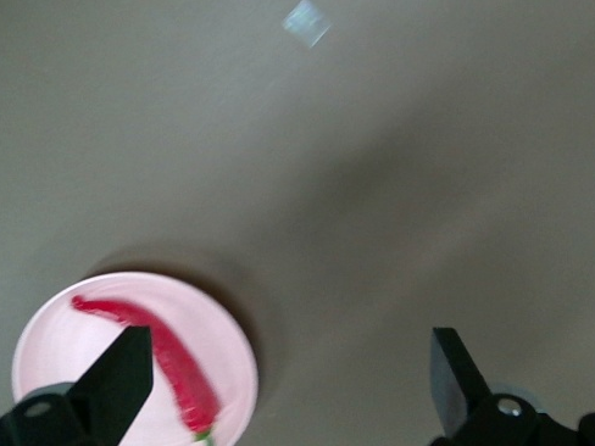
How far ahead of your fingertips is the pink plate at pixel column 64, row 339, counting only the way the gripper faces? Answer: 0.231 m
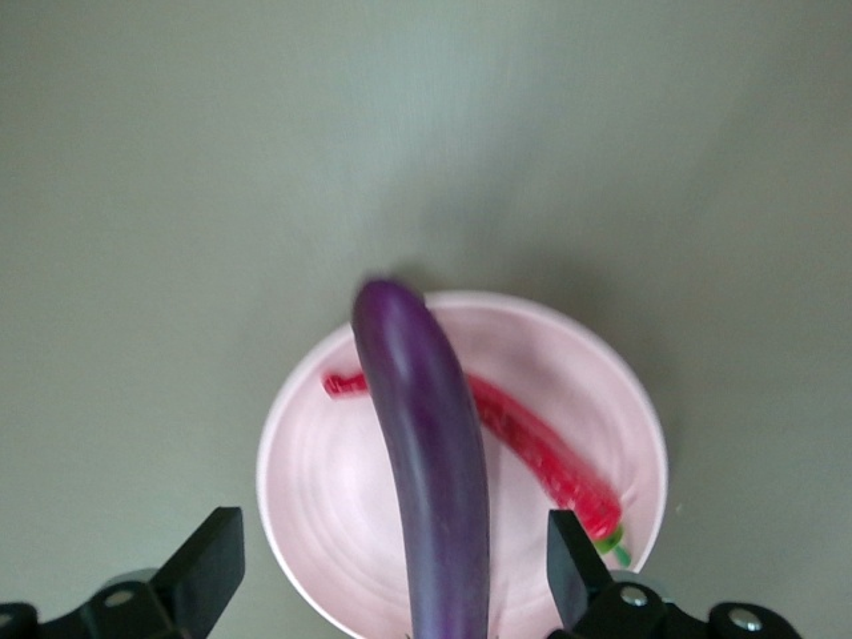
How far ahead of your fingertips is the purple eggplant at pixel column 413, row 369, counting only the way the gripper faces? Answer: 0.044 m
